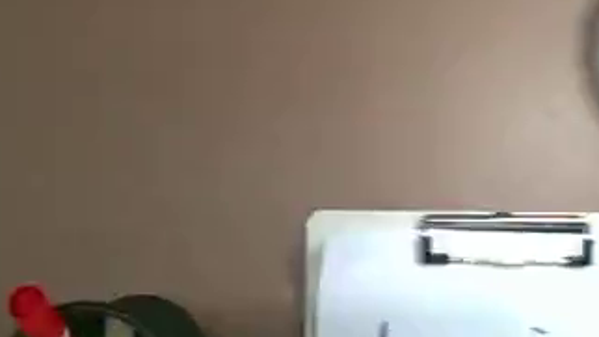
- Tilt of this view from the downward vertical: 7 degrees
